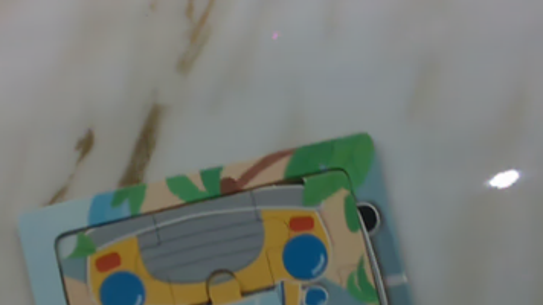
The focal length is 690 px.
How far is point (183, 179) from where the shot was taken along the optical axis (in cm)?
27.8

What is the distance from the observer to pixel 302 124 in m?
0.285

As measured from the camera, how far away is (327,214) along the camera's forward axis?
0.278 m

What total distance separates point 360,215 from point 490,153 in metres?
0.060

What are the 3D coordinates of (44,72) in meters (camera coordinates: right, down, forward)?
(-0.093, -0.033, 0.284)

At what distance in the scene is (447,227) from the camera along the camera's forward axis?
0.930 feet

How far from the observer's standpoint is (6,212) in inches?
10.90

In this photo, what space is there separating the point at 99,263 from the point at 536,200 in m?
0.180

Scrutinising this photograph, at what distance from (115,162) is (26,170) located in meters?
0.036

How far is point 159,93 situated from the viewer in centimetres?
28.5

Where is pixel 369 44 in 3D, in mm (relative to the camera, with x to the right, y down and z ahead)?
(41, -44, 290)

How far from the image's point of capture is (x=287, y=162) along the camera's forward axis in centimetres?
28.1

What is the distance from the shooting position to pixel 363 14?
29.2 centimetres

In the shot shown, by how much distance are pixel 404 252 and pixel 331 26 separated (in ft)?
0.322

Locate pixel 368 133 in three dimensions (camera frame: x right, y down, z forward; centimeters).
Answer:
(4.0, -0.8, 28.6)

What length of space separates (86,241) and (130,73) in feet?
0.233

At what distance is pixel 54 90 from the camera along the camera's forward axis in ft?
0.930

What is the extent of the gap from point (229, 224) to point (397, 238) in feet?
0.225
